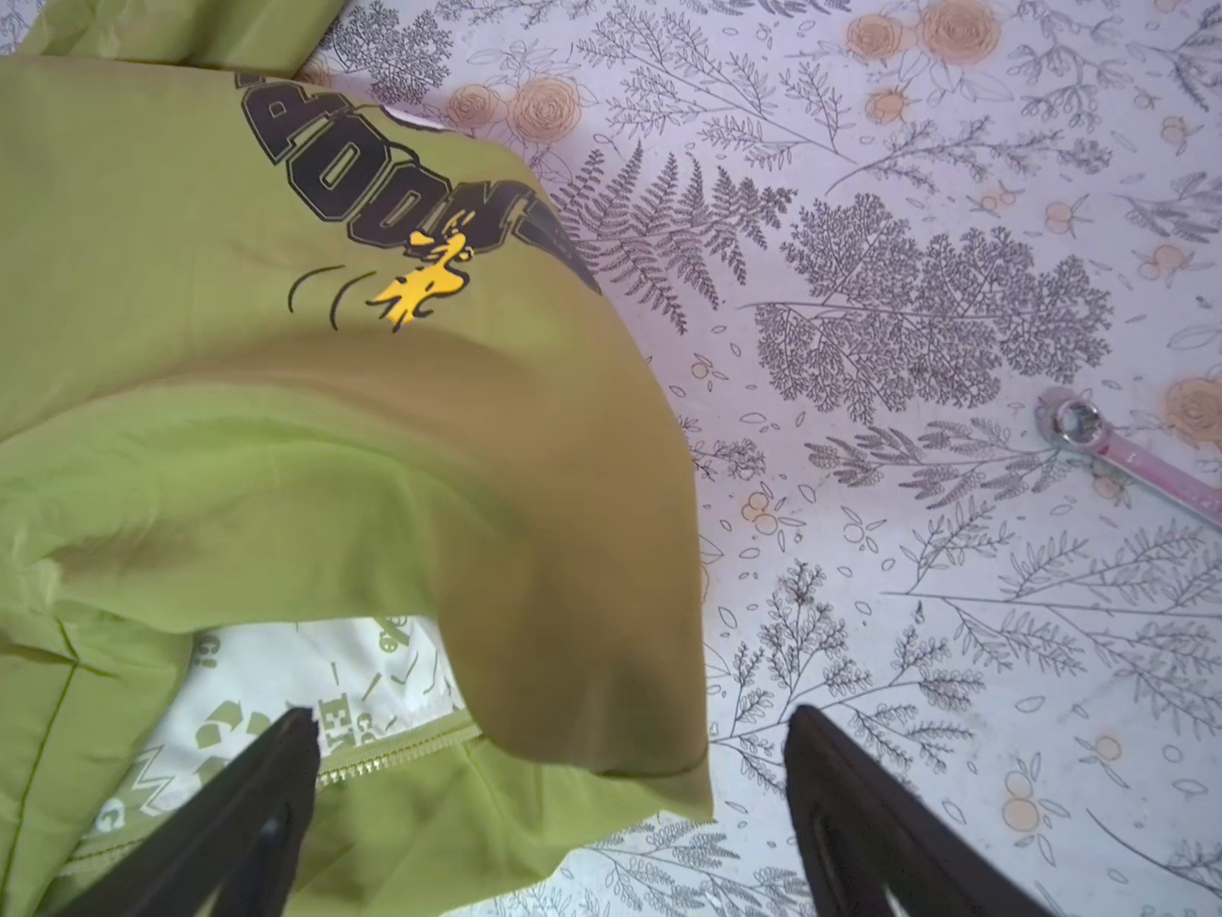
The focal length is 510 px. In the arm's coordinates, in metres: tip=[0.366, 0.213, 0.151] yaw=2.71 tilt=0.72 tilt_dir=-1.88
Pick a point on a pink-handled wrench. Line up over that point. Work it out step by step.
Pink-handled wrench: pixel (1072, 425)
Spot straight below the gripper: (578, 650)
Gap right in the image ~ 0.214 m
Gap up in the image ~ 0.088 m
Image right, in the arm's axes = (cos(yaw), sin(yaw)) = (cos(2.71), sin(2.71)) = (-0.908, 0.418)
Image up, in the arm's axes = (-sin(yaw), cos(yaw)) = (-0.418, -0.908)
Move = gap right * image right + gap up * image up = 0.214 * (-0.908, 0.418) + 0.088 * (-0.418, -0.908) = (-0.231, 0.010) m
Target = tip + move = (0.366, 0.213) + (-0.231, 0.010) = (0.135, 0.223) m
Length of the move = sqrt((-0.231)**2 + 0.010**2) = 0.231 m
Lined up before moving (within 0.02 m)? 0.231 >= 0.02, so no
